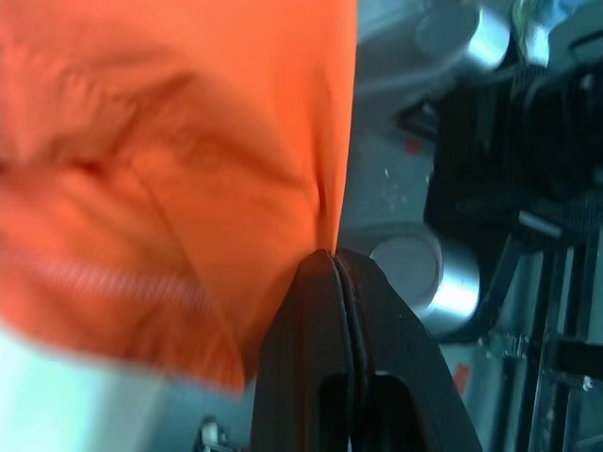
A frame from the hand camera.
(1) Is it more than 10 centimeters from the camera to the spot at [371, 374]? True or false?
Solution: false
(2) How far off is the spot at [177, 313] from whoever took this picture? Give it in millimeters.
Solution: 97 millimeters
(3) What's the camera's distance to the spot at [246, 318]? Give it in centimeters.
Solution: 8.4 centimeters
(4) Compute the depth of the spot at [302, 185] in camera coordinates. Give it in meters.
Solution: 0.095 meters
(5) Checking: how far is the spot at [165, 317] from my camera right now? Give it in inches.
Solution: 3.8 inches
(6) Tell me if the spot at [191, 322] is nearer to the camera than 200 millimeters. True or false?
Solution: true
